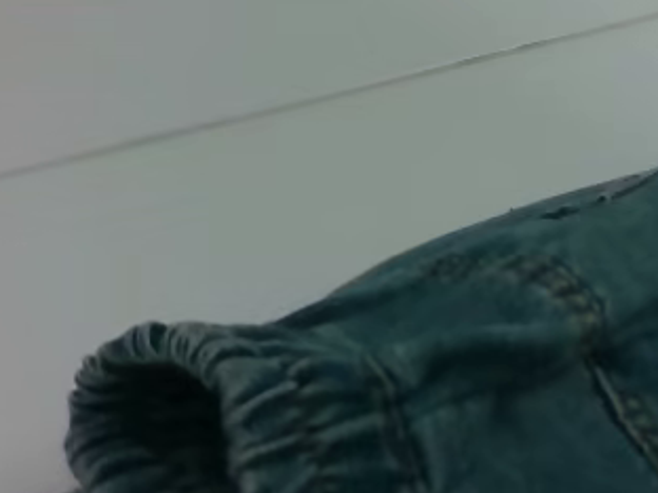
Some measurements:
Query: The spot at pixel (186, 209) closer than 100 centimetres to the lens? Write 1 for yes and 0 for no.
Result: 1
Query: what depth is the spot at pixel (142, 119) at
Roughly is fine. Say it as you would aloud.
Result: Forty-eight centimetres
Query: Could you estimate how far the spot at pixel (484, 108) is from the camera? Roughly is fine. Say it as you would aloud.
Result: Fifty centimetres
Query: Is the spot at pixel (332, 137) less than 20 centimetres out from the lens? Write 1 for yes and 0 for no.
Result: 0
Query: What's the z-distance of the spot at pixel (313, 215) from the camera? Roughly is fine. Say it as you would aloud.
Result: Forty-two centimetres
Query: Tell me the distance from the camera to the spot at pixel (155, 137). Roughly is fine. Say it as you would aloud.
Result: Forty-six centimetres
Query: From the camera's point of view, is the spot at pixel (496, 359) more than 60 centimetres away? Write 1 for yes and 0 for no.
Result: 0
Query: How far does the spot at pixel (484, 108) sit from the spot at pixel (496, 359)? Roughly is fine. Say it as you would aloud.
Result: Twenty centimetres
